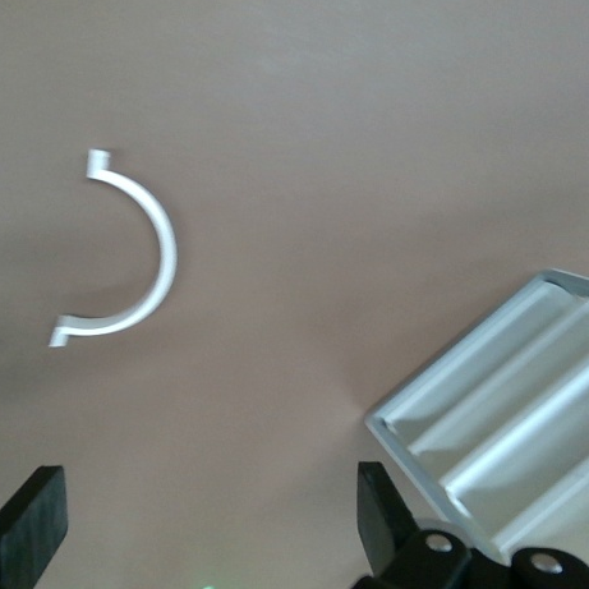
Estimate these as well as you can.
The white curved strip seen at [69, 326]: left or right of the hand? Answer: left
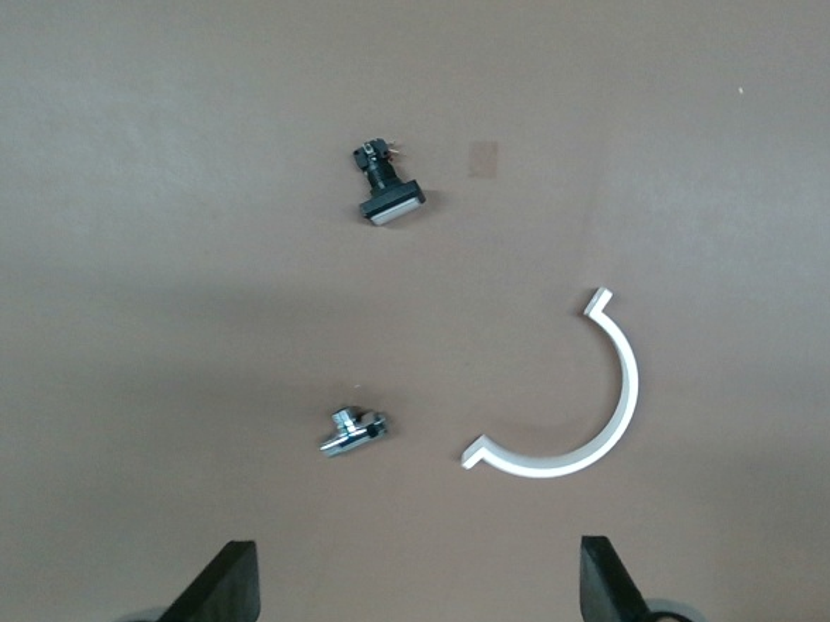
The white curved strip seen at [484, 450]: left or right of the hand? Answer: right
